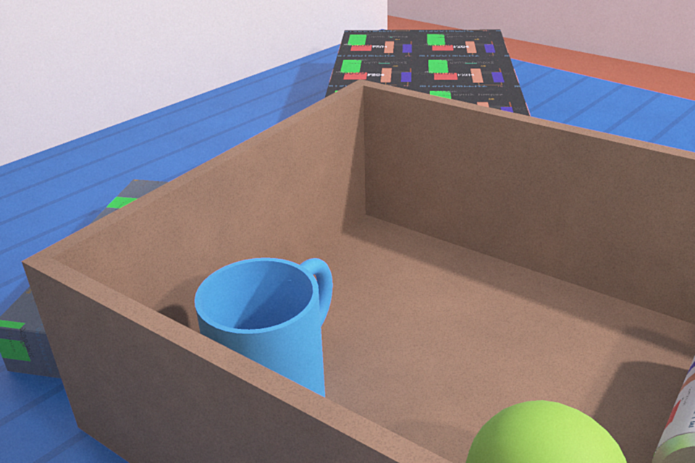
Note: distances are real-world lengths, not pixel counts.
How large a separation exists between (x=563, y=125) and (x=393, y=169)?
0.476 feet

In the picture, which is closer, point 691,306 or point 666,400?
point 666,400

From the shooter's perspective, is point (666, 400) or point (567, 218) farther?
point (567, 218)

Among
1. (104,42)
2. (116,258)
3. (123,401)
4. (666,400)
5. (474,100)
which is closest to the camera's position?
(123,401)

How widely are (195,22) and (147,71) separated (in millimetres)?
84

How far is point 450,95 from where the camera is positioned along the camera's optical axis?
2.253ft

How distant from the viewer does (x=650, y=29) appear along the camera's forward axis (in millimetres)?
2755

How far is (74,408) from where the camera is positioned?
1.312 feet

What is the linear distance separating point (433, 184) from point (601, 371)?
190 millimetres

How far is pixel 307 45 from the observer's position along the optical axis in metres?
0.97

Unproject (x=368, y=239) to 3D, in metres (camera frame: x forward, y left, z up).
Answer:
(0.569, -0.017, -0.006)

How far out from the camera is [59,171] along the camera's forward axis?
696mm

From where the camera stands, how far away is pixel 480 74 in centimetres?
73.6

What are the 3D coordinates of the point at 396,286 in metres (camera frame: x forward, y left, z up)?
(0.514, -0.036, -0.041)

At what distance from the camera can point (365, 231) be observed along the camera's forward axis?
58.0cm

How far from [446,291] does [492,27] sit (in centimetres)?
291.9

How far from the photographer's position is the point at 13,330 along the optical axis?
0.43 m

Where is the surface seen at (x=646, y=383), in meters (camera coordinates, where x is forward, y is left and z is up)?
(0.425, -0.182, -0.093)

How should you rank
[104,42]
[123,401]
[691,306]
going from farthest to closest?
[104,42] > [691,306] > [123,401]

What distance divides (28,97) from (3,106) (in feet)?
0.09

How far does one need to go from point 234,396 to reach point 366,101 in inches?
12.50

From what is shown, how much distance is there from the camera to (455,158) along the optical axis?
1.710 feet
